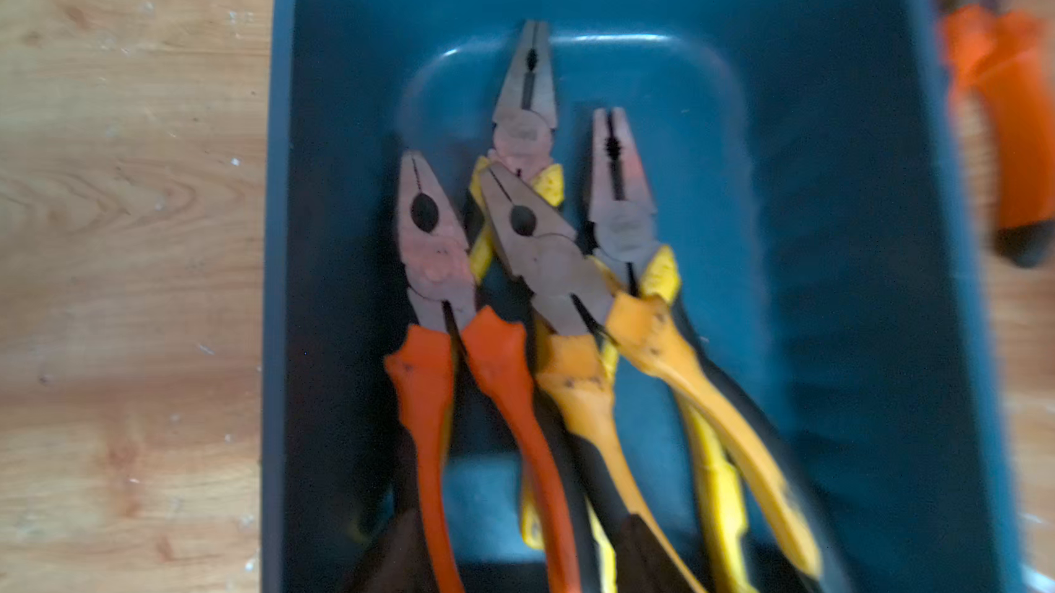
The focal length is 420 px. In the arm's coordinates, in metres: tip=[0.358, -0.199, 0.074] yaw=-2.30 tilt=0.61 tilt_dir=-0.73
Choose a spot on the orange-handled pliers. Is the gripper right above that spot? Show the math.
Orange-handled pliers: at (434, 244)
Spot straight below the gripper: (507, 470)
Offset right in the image ≈ -0.024 m
Offset up in the image ≈ 0.071 m
Image right, in the arm's axes = (cos(yaw), sin(yaw)) = (cos(-2.30), sin(-2.30)) = (-0.666, -0.746)
Image up, in the arm's axes = (-sin(yaw), cos(yaw)) = (0.746, -0.666)
Move = offset right · image right + offset up · image up = -0.024 · (-0.666, -0.746) + 0.071 · (0.746, -0.666) = (0.069, -0.029) m
Target = tip + move = (0.358, -0.199) + (0.069, -0.029) = (0.427, -0.228) m
Length of the move = √(0.069² + (-0.029)²) = 0.075 m
Lined up (within 0.02 m)? 0.075 ≥ 0.02, so no
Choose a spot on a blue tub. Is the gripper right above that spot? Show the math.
Blue tub: at (759, 48)
Spot straight below the gripper: (507, 470)
Offset right in the image ≈ 0.089 m
Offset up in the image ≈ 0.139 m
Image right, in the arm's axes = (cos(yaw), sin(yaw)) = (cos(-2.30), sin(-2.30)) = (-0.666, -0.746)
Image up, in the arm's axes = (-sin(yaw), cos(yaw)) = (0.746, -0.666)
Move = offset right · image right + offset up · image up = 0.089 · (-0.666, -0.746) + 0.139 · (0.746, -0.666) = (0.044, -0.159) m
Target = tip + move = (0.358, -0.199) + (0.044, -0.159) = (0.402, -0.358) m
Length of the move = √(0.044² + (-0.159)²) = 0.165 m
Lined up (within 0.02 m)? 0.165 ≥ 0.02, so no
